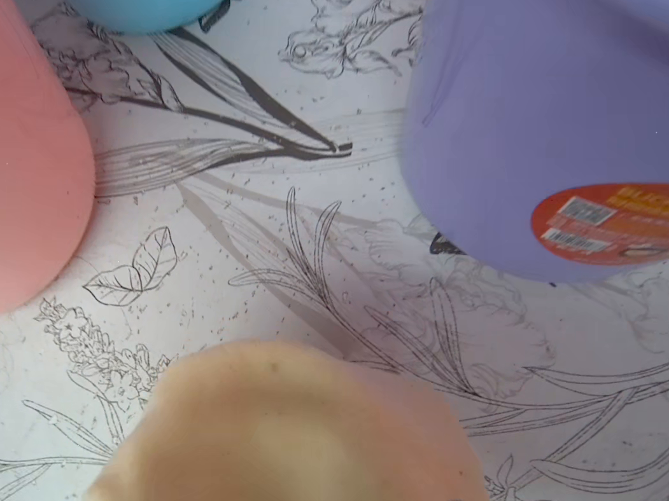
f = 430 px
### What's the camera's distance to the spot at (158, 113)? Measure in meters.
0.298 meters

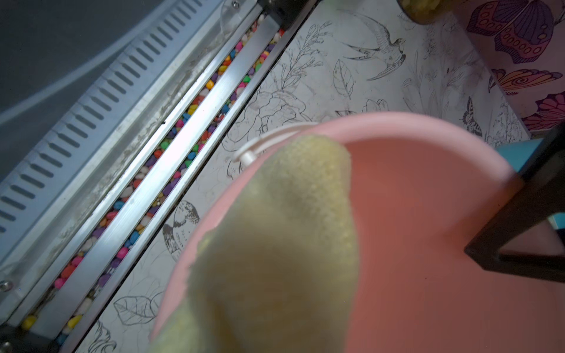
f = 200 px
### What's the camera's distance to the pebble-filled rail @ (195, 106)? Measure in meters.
0.241 meters

